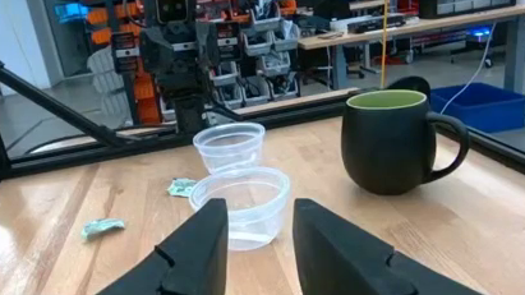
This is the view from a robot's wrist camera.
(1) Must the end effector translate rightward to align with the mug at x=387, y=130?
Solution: Yes.
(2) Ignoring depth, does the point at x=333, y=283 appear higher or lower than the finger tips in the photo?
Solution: Lower.
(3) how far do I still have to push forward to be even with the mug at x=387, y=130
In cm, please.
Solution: 31.3 cm.
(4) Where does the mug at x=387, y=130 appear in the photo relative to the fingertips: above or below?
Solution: Above.
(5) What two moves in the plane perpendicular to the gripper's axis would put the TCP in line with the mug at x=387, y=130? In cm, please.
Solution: Right by 16.5 cm, down by 8.2 cm.
